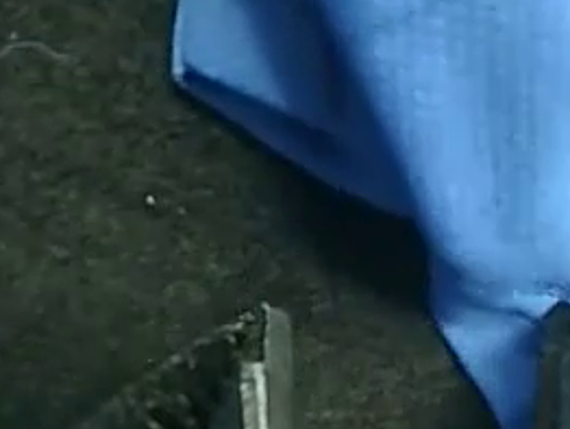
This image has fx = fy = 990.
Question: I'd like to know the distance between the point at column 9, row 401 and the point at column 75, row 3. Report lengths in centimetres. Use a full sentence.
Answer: The point at column 75, row 3 lies at a distance from the point at column 9, row 401 of about 5.6 centimetres.

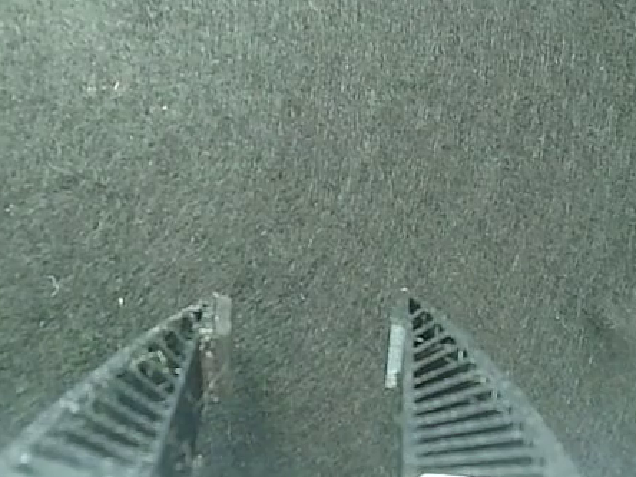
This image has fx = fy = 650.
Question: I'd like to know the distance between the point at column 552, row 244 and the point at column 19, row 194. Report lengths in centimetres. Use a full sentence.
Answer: The point at column 19, row 194 lies at a distance from the point at column 552, row 244 of about 13.2 centimetres.

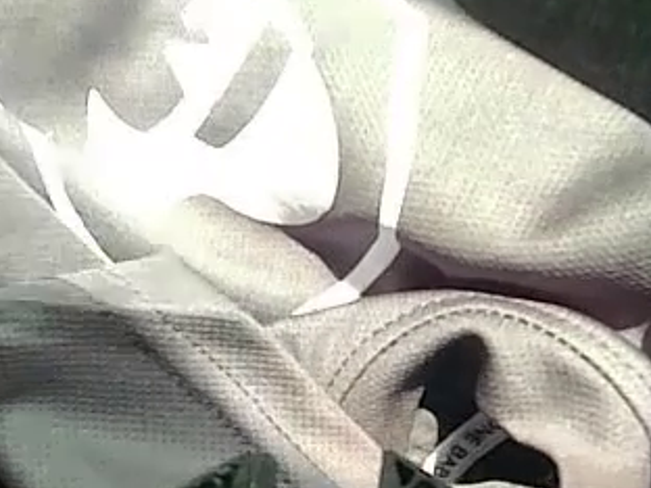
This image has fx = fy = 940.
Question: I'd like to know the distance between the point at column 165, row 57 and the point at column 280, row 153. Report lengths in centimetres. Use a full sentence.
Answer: The point at column 280, row 153 lies at a distance from the point at column 165, row 57 of about 2.9 centimetres.

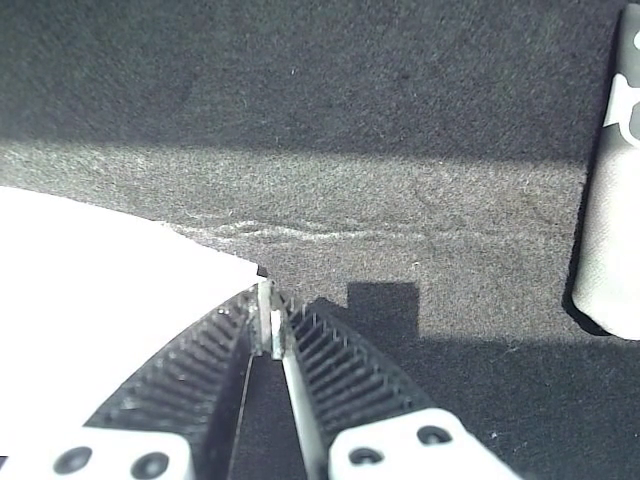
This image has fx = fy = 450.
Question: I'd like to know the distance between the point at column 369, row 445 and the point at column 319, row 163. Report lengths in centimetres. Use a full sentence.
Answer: The point at column 319, row 163 lies at a distance from the point at column 369, row 445 of about 14.7 centimetres.

